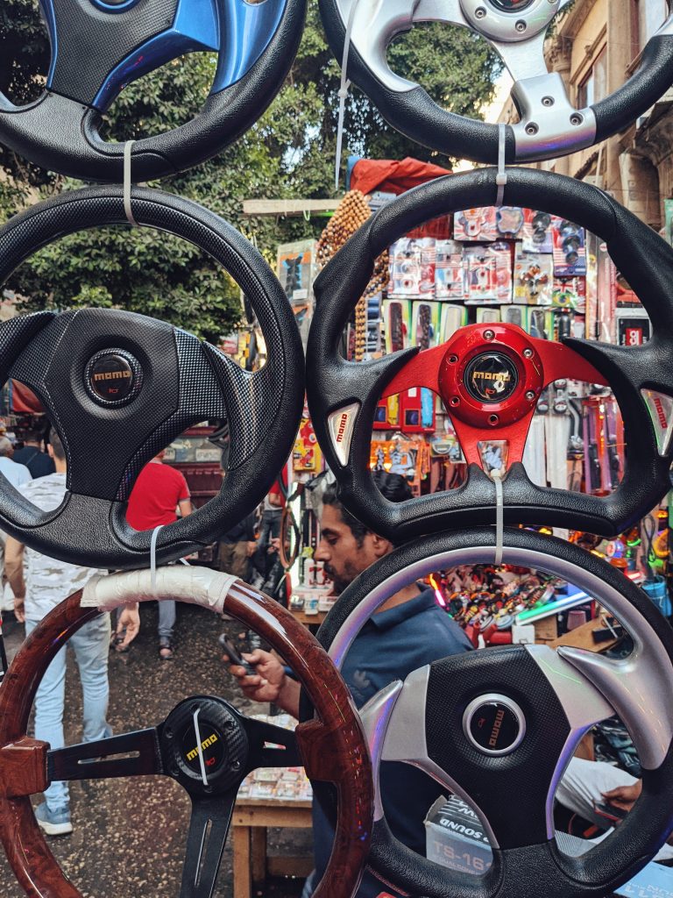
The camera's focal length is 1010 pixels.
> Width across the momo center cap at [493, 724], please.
2.5 inches
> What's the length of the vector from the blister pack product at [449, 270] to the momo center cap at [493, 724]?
61.3 inches
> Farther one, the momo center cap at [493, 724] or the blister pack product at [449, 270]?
the blister pack product
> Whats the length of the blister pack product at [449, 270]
5.5 inches
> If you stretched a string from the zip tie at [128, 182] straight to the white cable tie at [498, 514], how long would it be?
19.1 inches
